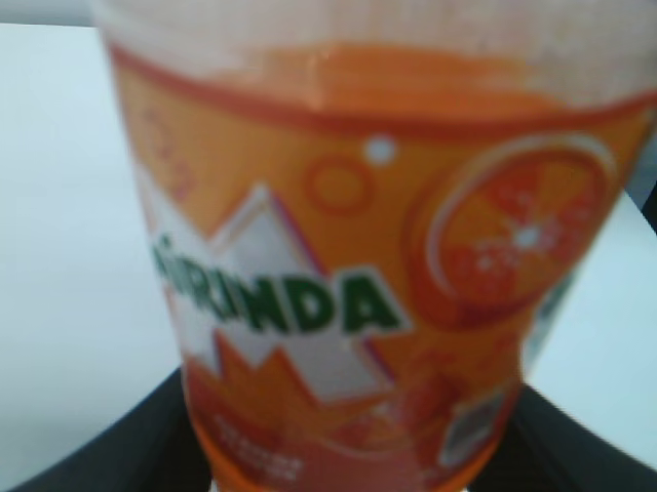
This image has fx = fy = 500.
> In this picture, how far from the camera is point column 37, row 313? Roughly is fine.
Looking through the camera, point column 37, row 313 is about 9 inches away.
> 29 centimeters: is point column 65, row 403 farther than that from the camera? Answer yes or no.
No
